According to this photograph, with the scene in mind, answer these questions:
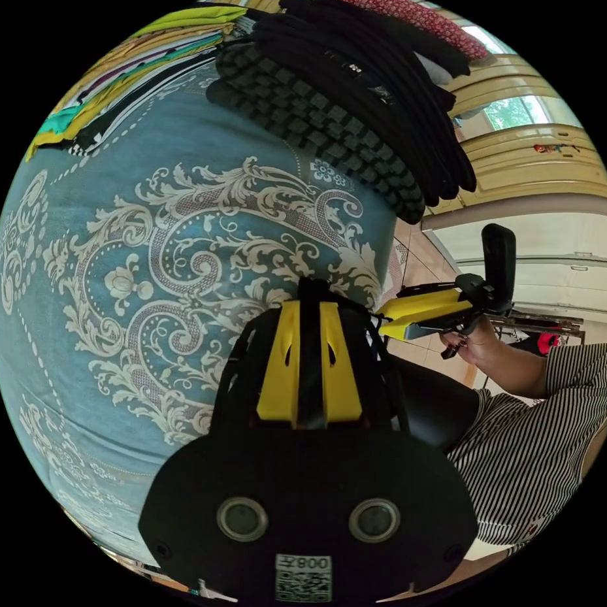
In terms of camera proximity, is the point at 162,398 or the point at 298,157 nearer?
the point at 162,398

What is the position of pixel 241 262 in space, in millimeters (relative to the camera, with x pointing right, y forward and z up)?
(-73, 208, 49)

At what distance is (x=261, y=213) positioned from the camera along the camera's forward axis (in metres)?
0.213

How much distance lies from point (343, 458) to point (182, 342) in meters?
0.207

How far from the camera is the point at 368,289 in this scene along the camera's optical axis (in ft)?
0.924

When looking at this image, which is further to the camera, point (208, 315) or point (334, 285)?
point (334, 285)

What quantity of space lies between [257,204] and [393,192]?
0.222 meters

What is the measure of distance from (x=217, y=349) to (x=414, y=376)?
359 mm

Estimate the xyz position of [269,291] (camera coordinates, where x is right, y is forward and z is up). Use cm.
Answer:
(-4.2, 22.3, 1.5)

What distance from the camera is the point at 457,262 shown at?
1578mm

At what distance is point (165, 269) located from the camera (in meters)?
0.172

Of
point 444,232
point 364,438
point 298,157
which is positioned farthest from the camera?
point 444,232

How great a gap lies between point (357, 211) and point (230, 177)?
194 millimetres

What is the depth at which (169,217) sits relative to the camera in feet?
0.550

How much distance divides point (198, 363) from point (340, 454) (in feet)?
0.663

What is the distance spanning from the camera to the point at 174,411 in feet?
0.576

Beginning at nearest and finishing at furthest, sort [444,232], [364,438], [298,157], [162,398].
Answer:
[364,438] → [162,398] → [298,157] → [444,232]

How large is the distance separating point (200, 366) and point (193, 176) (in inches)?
9.21

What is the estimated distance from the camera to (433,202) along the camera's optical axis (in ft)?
0.874

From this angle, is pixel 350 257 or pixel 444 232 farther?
pixel 444 232

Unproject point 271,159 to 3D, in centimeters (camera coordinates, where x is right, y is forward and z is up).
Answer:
(-4.6, 21.1, 20.3)

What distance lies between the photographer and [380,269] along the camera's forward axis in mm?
293

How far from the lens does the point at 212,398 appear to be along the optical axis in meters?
0.197
